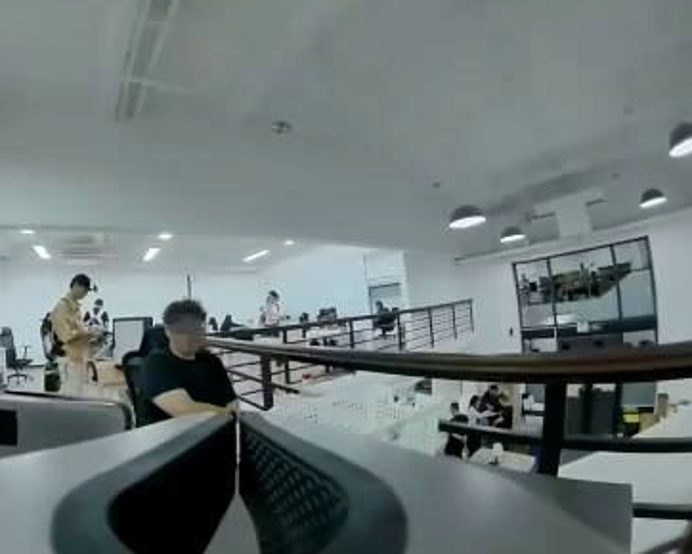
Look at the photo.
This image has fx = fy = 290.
Operator: Need depth of the point at [216, 25] from the camera. Answer in m. Use a full sentence.
Robot: The point at [216, 25] is at a depth of 1.70m.
Operator: Need depth of the point at [341, 29] from the camera. Answer in m. Use a full sentence.
Robot: The point at [341, 29] is at a depth of 2.12m.
Operator: Need depth of the point at [203, 228] from the camera. Answer in m. Use a full sentence.
Robot: The point at [203, 228] is at a depth of 2.79m.
Operator: Need depth of the point at [167, 90] from the camera. Answer in m. Use a full sentence.
Robot: The point at [167, 90] is at a depth of 2.15m.
Operator: Need depth of the point at [473, 71] from the camera. Answer in m. Use a full sentence.
Robot: The point at [473, 71] is at a depth of 2.82m.
Operator: Need depth of the point at [429, 136] from the camera. Answer in m. Use a full sentence.
Robot: The point at [429, 136] is at a depth of 3.85m.
Operator: How far is the point at [392, 214] away from the point at [167, 90], in m? Use a full sentence.
Robot: The point at [167, 90] lies at a distance from the point at [392, 214] of about 3.91m.
